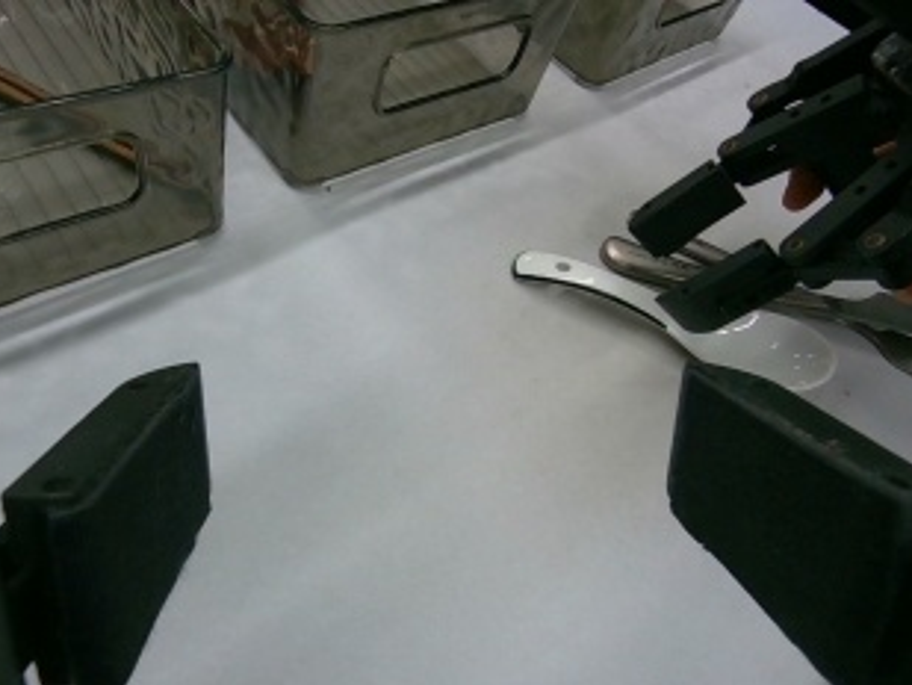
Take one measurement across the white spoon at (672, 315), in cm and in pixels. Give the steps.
Actual size ≈ 14.8 cm
Edge pixels: (514, 262), (833, 369)
Size in the image = √((833 - 514)² + (369 - 262)²) = 336 px
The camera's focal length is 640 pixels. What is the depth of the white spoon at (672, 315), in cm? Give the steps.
Depth = focal length × actual size / size in the image = 640 × 14.8 / 336 = 28.2 cm
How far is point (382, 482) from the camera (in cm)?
21.7
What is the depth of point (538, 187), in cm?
31.6
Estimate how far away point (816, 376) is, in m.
0.276
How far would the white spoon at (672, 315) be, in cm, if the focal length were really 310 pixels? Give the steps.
Depth = focal length × actual size / size in the image = 310 × 14.8 / 336 = 13.7 cm
